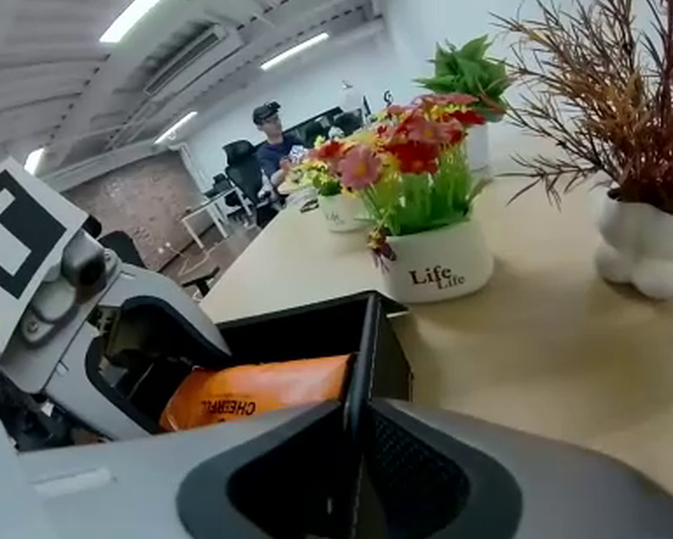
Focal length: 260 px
Distance of the spot at pixel (x=128, y=221) relative to the spot at pixel (x=233, y=328)? Measure in cm. Round it. Reply in plain English.
Roughly 547 centimeters.
Taking 250 centimeters as the threshold, is the spot at pixel (x=298, y=65) beyond it from the camera? Write 1 for yes and 0 for no.
1
How far into the scene is the spot at pixel (x=191, y=56), counting from the camera? Measure in cm. Round it. Reply in plain English.
Roughly 276 centimeters.
In this image, is the spot at pixel (x=117, y=209) over 600 centimeters away from the camera? Write 1 for yes and 0 for no.
0
Report the depth value at the spot at pixel (x=233, y=328). Measure in cm. Round it. Reply in plain English.
I'd estimate 20 centimeters.
Where along the depth axis is the spot at pixel (x=210, y=63), counting from the camera? Measure in cm. Round it. Reply in plain English.
Somewhere near 315 centimeters.
farther from camera: the spot at pixel (x=128, y=221) than the spot at pixel (x=235, y=324)? Write 1 for yes and 0 for no.
1
